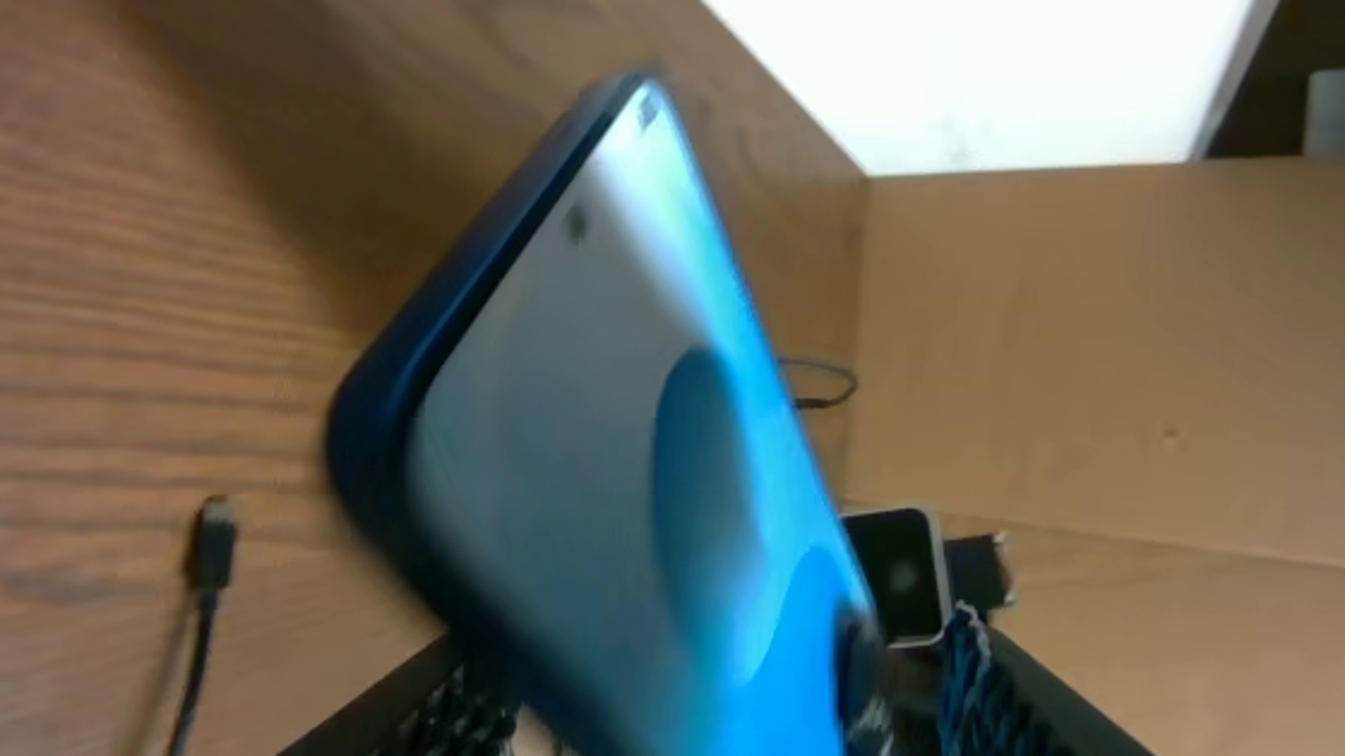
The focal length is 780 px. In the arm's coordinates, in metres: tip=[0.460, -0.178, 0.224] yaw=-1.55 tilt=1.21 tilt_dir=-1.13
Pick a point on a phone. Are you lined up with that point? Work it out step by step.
Phone: at (580, 483)
Where the gripper would land, going straight down: (716, 662)
Error right in the image ~ -0.021 m
Error up in the image ~ 0.025 m
Image right, in the arm's axes = (cos(yaw), sin(yaw)) = (cos(-1.55), sin(-1.55)) = (0.021, -1.000)
Image up, in the arm's axes = (-sin(yaw), cos(yaw)) = (1.000, 0.021)
Move = error right * image right + error up * image up = -0.021 * (0.021, -1.000) + 0.025 * (1.000, 0.021) = (0.025, 0.022) m
New position = tip + move = (0.460, -0.178) + (0.025, 0.022) = (0.485, -0.156) m
Length of the move = sqrt(0.025**2 + 0.022**2) = 0.033 m
Lined up (within 0.02 m)? 0.033 >= 0.02, so no
